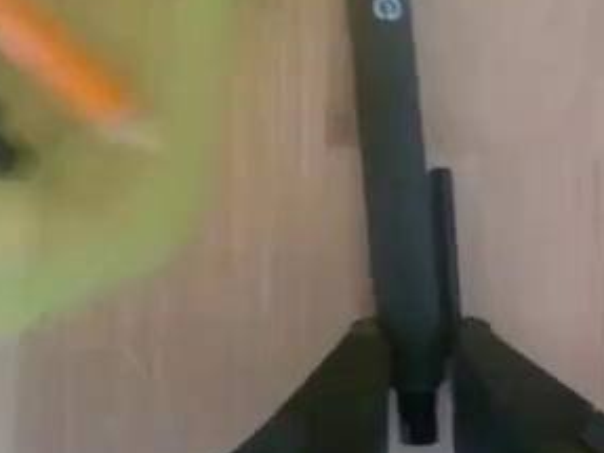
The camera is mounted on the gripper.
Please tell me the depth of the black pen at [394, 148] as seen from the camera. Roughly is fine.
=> Depth: 92 mm.
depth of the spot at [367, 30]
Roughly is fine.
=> It's roughly 93 mm from the lens.
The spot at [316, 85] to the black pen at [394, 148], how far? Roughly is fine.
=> Somewhere around 14 mm.
